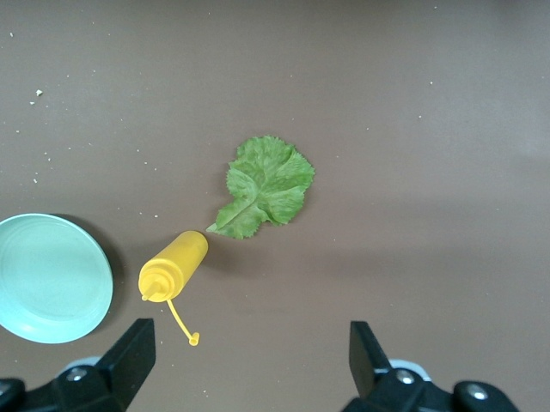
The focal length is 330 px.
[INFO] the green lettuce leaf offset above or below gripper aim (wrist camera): 68 millimeters up
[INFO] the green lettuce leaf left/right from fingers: 4 millimeters right
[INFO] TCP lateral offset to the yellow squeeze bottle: 102 millimeters left
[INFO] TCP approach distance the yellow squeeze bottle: 175 millimeters
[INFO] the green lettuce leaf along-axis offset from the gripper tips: 308 millimeters
